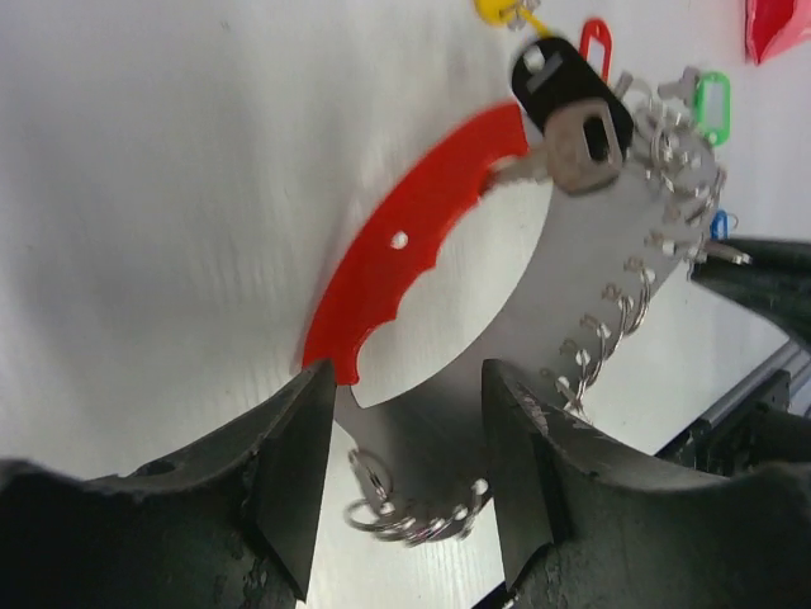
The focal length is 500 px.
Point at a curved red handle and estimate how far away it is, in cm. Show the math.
Position in the image: (398, 244)
Edges: (377, 210), (438, 255)
Size in the image = √((438 − 377)² + (255 − 210)²) = 76 px
Physical size ≈ 2.6 cm
Depth = focal length × physical size / size in the image = 500 × 2.6 / 76 = 17.1 cm
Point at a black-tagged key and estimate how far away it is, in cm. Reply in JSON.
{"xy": [553, 76], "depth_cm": 14.6}
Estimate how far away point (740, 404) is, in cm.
44.5
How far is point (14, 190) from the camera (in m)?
0.120
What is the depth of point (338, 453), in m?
0.191
